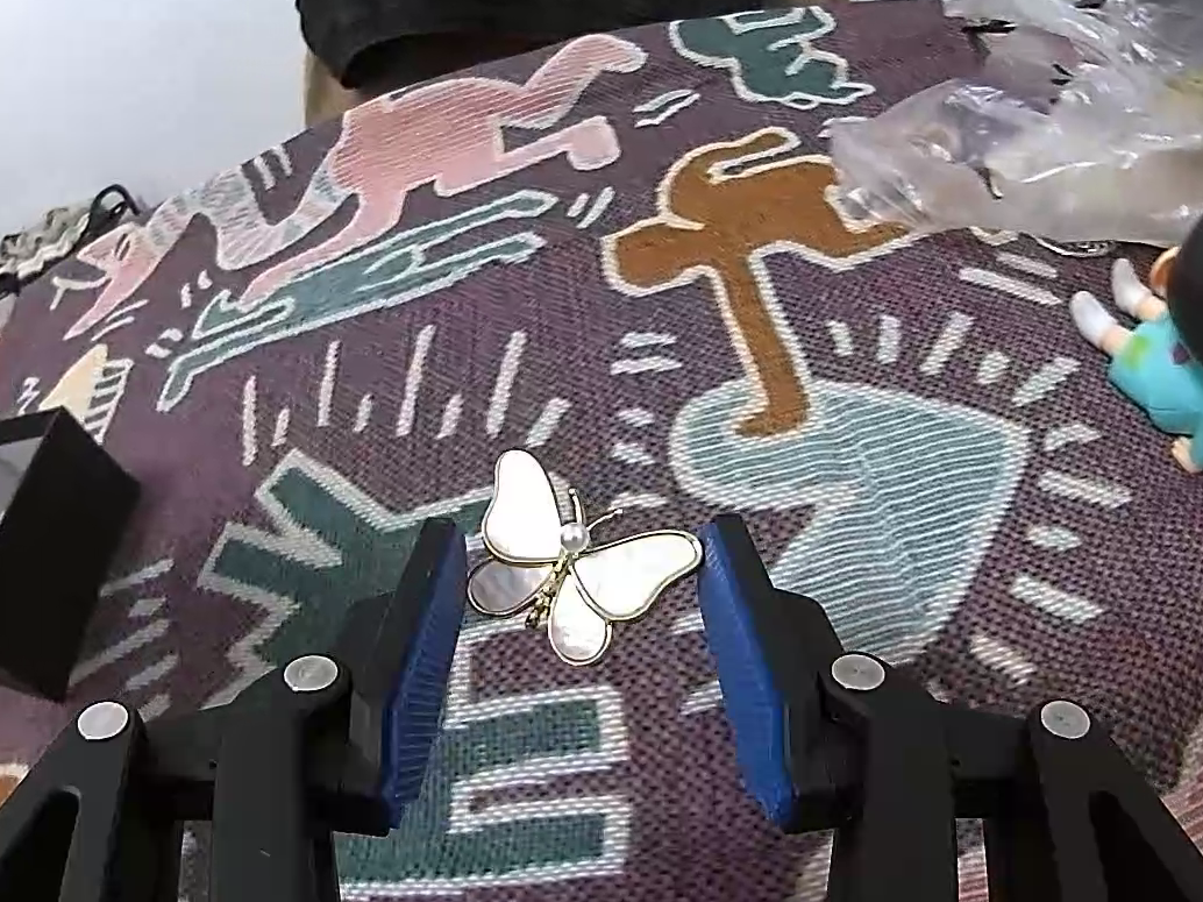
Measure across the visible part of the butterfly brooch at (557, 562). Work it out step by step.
Real size ≈ 3.4 cm
Opposite edges: (483, 524), (648, 608)
Apparent size = √((648 - 483)² + (608 - 524)²) = 185 px
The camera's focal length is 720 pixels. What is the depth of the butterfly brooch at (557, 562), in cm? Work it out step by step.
Depth = focal length × real size / apparent size = 720 × 3.4 / 185 = 13.2 cm
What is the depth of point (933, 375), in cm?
22.1
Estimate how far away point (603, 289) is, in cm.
30.2
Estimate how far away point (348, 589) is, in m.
0.226
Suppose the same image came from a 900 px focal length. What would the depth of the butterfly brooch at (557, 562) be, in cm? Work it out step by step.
Depth = focal length × real size / apparent size = 900 × 3.4 / 185 = 16.5 cm
